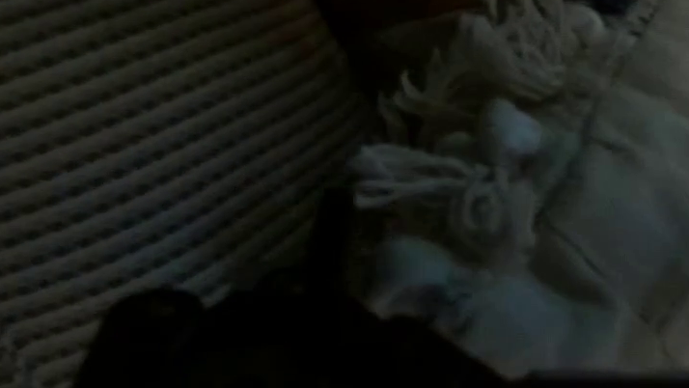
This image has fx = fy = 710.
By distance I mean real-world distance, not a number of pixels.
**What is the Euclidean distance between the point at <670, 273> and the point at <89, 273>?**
6.3 in

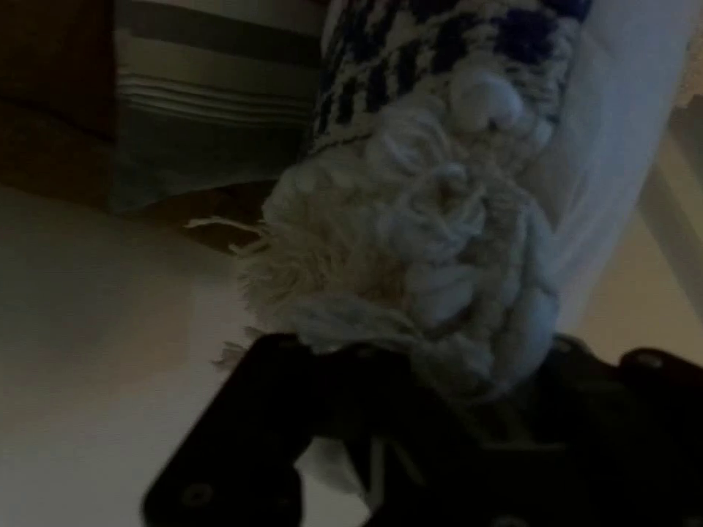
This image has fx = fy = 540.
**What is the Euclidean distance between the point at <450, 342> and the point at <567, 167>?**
1.9 in

